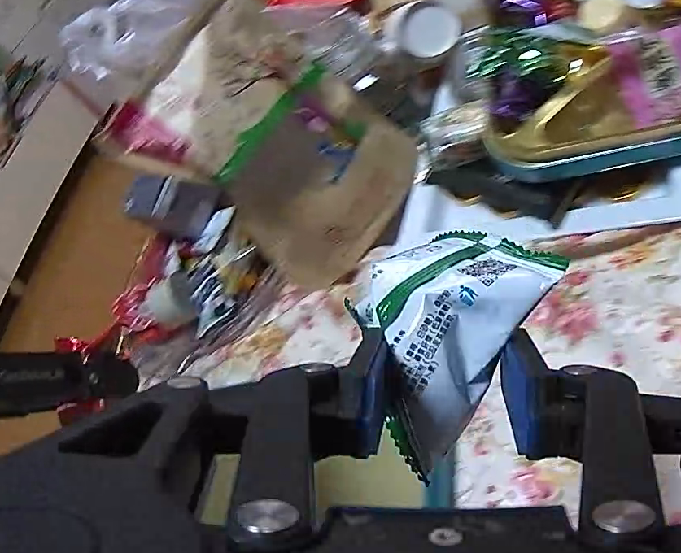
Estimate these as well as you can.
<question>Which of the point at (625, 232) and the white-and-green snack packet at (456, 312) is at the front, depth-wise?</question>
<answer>The white-and-green snack packet at (456, 312).</answer>
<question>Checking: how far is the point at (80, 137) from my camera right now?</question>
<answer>81.8 inches.</answer>
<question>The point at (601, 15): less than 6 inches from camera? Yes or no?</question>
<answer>No.</answer>
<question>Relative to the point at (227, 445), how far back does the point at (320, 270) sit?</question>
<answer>15.5 inches.</answer>
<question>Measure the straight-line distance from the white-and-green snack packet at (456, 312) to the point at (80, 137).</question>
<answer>88.6 inches.</answer>
